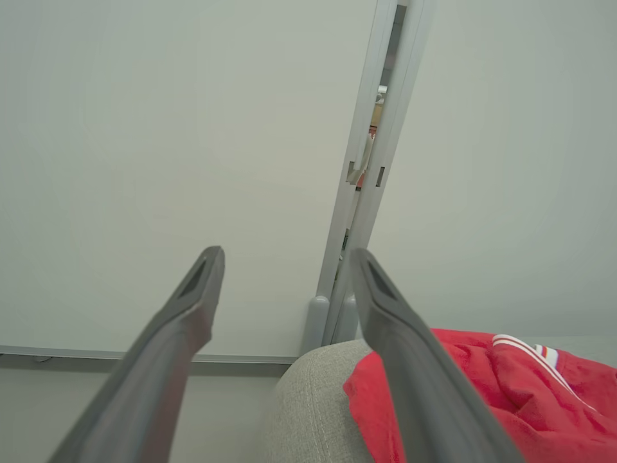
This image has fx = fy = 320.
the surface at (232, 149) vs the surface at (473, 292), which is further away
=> surface at (473, 292)
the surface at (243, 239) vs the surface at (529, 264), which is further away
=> surface at (529, 264)
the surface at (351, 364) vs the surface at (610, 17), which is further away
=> surface at (610, 17)
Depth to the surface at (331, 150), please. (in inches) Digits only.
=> 21.6
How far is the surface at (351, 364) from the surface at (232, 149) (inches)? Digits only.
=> 14.8
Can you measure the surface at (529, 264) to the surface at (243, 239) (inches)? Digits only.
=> 24.0
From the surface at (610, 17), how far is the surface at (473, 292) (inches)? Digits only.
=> 20.9
